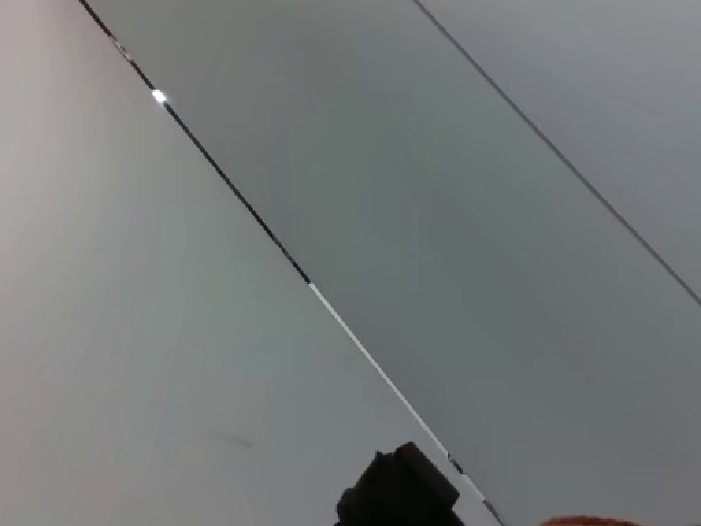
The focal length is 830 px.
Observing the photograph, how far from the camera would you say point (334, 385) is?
886 millimetres

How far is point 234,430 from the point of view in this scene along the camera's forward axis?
0.843 metres

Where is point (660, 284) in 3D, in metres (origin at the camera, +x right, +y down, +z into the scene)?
(0.212, 0.015, 0.566)

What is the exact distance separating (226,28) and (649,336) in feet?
1.627

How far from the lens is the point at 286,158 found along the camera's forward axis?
2.788 ft

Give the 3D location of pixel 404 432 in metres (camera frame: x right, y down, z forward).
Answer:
(0.058, 0.180, 0.881)

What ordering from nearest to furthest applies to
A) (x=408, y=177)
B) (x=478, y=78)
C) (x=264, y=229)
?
1. (x=478, y=78)
2. (x=408, y=177)
3. (x=264, y=229)

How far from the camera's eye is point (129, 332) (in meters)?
0.864

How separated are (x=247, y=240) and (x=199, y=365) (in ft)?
0.512

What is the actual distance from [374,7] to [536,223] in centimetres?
21.1

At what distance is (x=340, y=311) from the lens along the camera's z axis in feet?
2.990

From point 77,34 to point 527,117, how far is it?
63.9cm

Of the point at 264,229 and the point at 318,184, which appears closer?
the point at 318,184

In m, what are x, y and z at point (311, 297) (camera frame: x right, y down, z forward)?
(-0.044, 0.039, 0.925)

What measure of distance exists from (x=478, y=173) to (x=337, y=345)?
1.059ft

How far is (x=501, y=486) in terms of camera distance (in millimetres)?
834

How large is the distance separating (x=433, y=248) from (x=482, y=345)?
100mm

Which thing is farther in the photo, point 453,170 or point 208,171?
point 208,171

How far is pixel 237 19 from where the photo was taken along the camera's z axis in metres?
0.803

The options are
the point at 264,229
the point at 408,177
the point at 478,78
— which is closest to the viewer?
the point at 478,78

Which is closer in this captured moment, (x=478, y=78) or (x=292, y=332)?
(x=478, y=78)

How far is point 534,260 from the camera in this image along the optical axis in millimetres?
649

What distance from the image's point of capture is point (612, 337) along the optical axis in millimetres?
624
